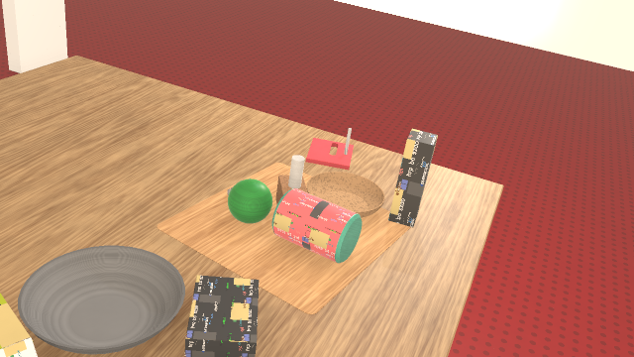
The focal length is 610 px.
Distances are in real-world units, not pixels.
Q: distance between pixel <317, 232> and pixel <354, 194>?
~8.2 inches
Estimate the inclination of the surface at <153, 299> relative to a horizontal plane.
~30 degrees
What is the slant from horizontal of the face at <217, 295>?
~0 degrees
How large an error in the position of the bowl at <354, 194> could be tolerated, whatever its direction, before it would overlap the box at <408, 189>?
~0.5 inches
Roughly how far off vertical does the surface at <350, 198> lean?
~89 degrees
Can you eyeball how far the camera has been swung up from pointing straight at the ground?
~61 degrees
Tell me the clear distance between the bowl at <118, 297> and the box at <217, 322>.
~0.4 inches
